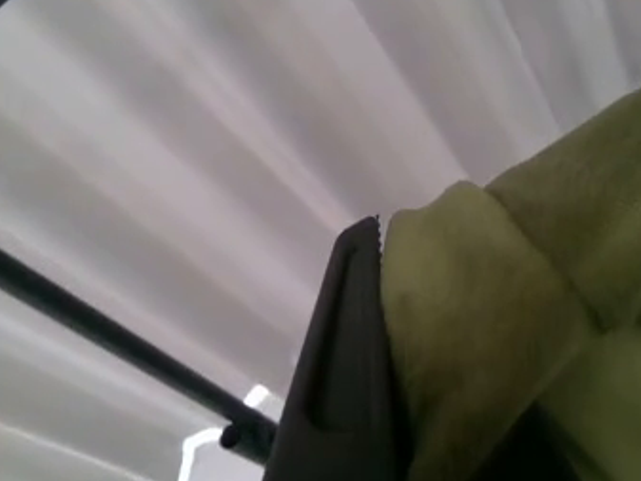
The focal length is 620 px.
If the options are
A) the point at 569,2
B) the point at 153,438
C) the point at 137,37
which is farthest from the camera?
the point at 153,438

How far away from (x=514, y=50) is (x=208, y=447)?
114.1 centimetres

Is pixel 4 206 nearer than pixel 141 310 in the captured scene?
Yes

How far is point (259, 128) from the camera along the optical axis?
1.079 meters

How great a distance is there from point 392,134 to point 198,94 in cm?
38.4

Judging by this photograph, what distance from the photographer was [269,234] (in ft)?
4.040

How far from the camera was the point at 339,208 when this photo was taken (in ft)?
4.095

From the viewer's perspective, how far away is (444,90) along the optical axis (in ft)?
3.843

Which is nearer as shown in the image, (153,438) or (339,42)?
(339,42)

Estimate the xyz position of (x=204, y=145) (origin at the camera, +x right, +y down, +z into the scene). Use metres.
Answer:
(-0.195, -0.162, 1.059)

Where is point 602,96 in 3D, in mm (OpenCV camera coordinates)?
(596, -306, 1297)

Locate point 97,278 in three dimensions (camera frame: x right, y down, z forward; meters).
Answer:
(-0.401, 0.069, 1.126)

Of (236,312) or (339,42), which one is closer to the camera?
(339,42)

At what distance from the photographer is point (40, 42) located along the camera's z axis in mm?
865

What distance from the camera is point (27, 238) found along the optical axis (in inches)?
40.49

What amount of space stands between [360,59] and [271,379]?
0.758m

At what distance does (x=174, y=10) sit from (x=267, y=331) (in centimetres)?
73.1

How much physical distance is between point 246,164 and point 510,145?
1.911ft

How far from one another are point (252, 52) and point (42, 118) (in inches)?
13.07

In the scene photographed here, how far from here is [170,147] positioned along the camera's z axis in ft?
3.407

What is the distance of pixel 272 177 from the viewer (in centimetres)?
115.4

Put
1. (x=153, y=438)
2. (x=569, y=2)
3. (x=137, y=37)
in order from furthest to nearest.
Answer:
(x=153, y=438)
(x=569, y=2)
(x=137, y=37)

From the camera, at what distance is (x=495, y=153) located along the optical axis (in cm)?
131.4
